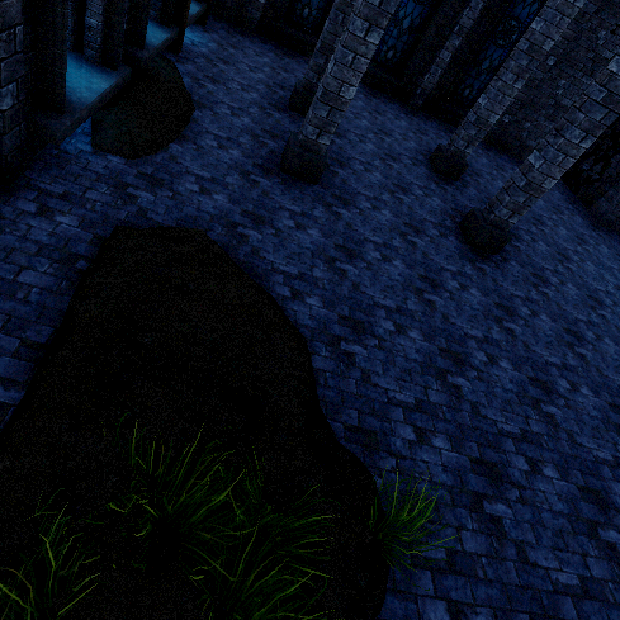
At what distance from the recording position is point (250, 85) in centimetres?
910

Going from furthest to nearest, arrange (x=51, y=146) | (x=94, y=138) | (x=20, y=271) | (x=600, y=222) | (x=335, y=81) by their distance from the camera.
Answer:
1. (x=600, y=222)
2. (x=335, y=81)
3. (x=94, y=138)
4. (x=51, y=146)
5. (x=20, y=271)

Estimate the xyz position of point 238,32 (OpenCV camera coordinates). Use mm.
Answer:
(-2161, -8416, 11560)

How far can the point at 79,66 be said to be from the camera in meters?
5.17

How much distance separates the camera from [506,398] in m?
5.55

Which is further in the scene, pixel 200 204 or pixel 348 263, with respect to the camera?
pixel 348 263

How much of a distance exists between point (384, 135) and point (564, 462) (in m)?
8.56

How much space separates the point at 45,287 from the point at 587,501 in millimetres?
6225

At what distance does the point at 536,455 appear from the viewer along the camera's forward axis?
509 cm

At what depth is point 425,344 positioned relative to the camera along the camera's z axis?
557cm

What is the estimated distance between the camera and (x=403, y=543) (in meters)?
3.66

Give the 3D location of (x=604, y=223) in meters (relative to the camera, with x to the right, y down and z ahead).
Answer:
(9.29, -2.80, 13.33)

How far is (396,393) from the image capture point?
15.6 ft

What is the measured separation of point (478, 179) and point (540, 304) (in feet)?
16.7

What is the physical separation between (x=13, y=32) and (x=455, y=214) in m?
8.16

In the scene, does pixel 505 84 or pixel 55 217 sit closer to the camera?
pixel 55 217

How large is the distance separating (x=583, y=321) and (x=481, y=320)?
9.69 ft

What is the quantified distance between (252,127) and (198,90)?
1.41m

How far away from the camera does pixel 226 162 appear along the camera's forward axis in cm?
643

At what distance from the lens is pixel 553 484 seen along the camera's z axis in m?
4.90

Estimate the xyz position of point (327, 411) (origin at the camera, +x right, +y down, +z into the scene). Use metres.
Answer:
(0.16, 1.00, 4.18)

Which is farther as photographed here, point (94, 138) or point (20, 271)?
point (94, 138)

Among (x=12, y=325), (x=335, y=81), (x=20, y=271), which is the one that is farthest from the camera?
(x=335, y=81)
